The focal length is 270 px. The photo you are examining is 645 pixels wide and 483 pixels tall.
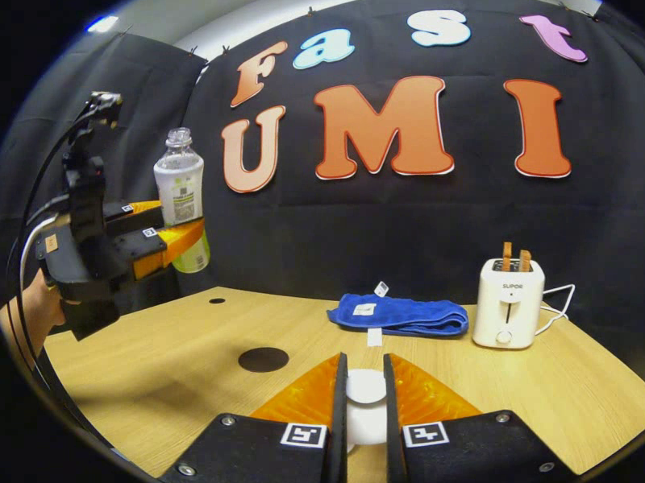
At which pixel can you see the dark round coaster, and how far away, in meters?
(264,359), 0.430 meters

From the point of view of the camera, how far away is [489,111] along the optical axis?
0.454 meters

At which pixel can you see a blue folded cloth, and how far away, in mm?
(401, 316), 537 mm

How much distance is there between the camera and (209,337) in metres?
0.516

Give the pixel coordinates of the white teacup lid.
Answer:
[367, 390]

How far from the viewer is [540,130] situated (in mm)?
392

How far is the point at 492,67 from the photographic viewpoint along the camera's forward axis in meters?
0.416

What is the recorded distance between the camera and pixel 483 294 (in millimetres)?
388

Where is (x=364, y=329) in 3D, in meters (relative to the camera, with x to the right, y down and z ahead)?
(0.090, 0.229, 0.552)

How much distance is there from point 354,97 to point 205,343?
804 millimetres

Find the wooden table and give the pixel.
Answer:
[504, 397]

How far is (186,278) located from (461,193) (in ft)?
3.508

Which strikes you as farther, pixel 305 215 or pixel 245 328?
pixel 305 215

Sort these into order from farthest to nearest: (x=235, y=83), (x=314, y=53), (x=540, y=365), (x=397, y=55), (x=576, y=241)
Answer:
(x=235, y=83), (x=314, y=53), (x=397, y=55), (x=576, y=241), (x=540, y=365)

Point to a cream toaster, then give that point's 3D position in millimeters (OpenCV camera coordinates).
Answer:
[509, 312], at (313, 141, 339)

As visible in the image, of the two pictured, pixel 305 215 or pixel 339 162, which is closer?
pixel 339 162

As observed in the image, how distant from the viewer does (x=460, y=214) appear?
556 mm

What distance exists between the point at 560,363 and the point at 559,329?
5.91 inches

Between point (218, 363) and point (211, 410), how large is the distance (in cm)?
14.7

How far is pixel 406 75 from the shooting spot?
0.547m

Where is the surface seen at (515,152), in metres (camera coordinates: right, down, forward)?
(0.442, -0.244, 0.447)

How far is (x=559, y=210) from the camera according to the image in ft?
1.363
